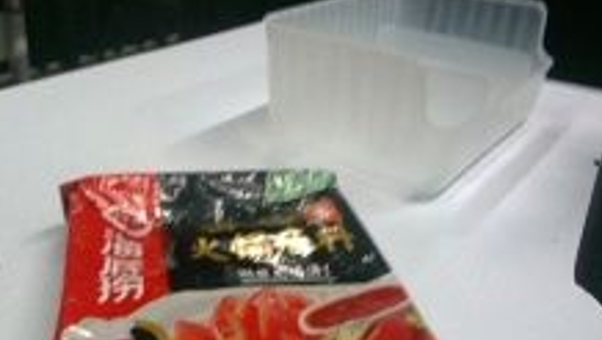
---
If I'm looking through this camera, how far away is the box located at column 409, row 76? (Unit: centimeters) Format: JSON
{"result_cm": 34.9}
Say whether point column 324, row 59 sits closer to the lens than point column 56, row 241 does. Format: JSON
{"result": false}
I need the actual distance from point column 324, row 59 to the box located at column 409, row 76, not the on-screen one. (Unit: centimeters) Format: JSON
{"result_cm": 5.7}
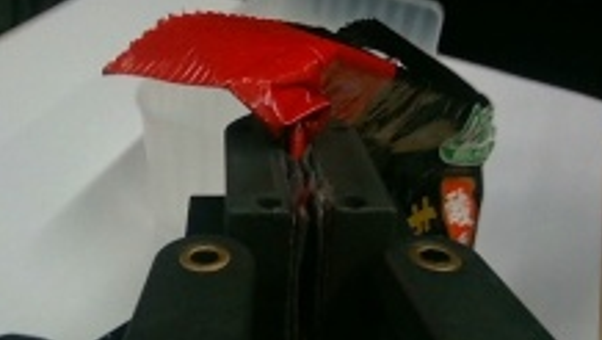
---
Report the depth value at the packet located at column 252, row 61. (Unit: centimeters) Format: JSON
{"result_cm": 10.2}
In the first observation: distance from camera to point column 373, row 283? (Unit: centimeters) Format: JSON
{"result_cm": 26.0}
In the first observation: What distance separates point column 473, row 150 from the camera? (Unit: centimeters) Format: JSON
{"result_cm": 41.1}
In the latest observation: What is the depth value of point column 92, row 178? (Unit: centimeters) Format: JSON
{"result_cm": 39.3}
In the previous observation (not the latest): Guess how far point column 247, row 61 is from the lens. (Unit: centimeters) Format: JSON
{"result_cm": 62.7}
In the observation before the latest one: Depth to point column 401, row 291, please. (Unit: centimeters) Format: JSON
{"result_cm": 25.5}
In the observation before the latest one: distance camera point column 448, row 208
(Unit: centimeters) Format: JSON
{"result_cm": 38.0}
